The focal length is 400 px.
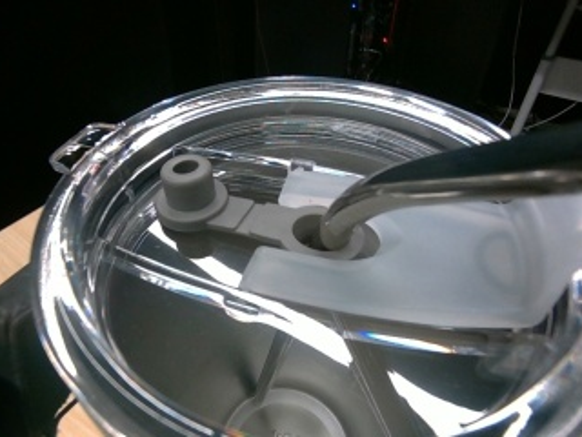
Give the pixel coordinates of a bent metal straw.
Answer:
(468, 168)

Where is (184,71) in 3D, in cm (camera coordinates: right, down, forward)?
(-45.1, -62.0, 164.2)

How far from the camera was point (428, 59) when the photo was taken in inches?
66.92

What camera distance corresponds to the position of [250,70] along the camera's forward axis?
5.331 ft

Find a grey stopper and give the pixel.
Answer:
[188,186]

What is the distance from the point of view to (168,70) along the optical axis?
5.110 feet

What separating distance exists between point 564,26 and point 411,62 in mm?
535

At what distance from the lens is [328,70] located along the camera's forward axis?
5.176 ft

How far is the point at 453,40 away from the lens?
1598 millimetres

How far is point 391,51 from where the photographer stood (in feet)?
5.885

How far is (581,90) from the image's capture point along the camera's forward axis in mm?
1591

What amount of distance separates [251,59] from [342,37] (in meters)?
0.368

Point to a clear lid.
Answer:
(315, 264)

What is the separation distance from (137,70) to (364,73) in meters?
1.034

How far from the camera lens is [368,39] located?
180.9cm

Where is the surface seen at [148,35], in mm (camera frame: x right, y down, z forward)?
(-526, -675, 1417)

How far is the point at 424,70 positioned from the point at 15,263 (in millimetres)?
1710
